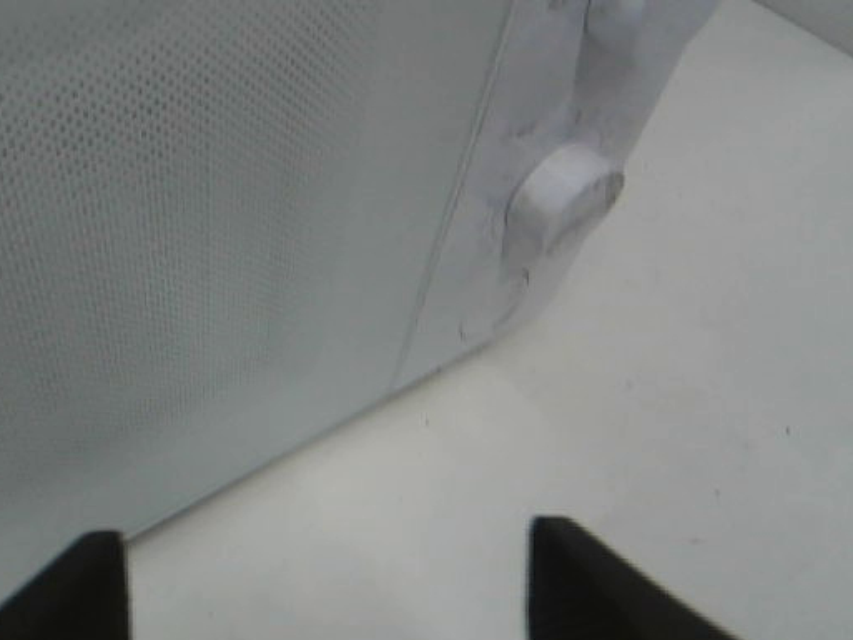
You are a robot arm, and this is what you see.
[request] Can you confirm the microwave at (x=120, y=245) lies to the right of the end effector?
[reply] nope
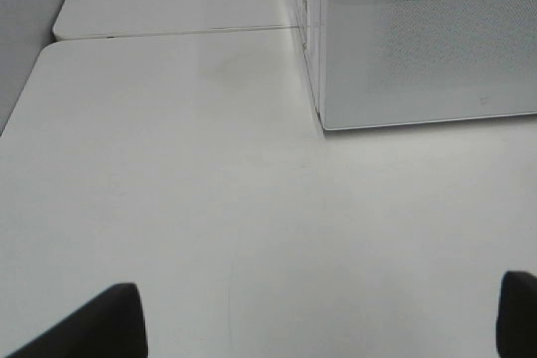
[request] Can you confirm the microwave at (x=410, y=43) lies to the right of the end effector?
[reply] yep
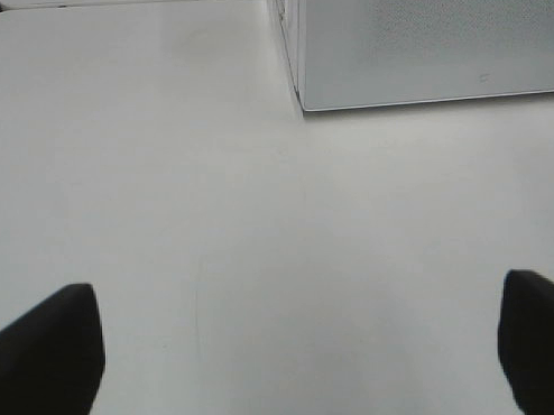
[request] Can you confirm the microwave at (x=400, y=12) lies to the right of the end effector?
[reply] yep
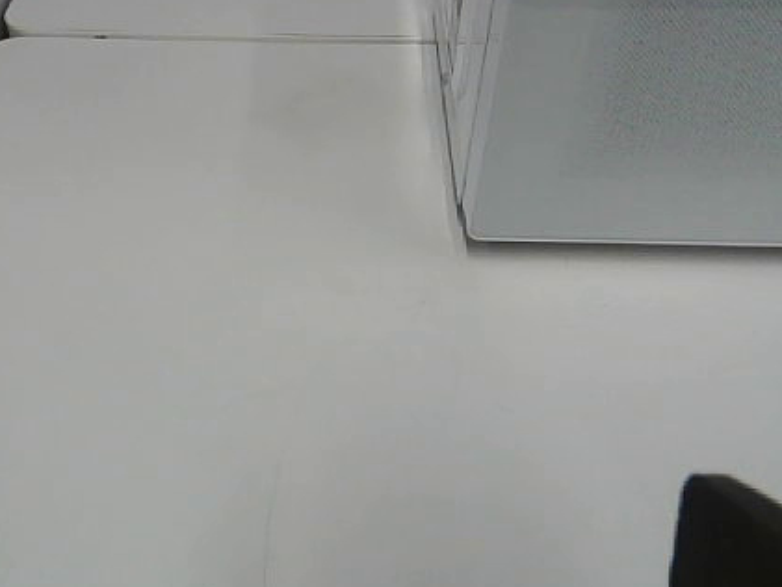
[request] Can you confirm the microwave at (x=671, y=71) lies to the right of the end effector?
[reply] yep
